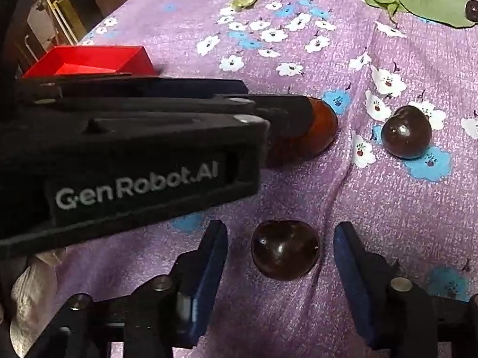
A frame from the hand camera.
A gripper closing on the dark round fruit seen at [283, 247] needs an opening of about 2.8 cm.
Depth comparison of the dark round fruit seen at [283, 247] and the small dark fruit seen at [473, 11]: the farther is the small dark fruit.
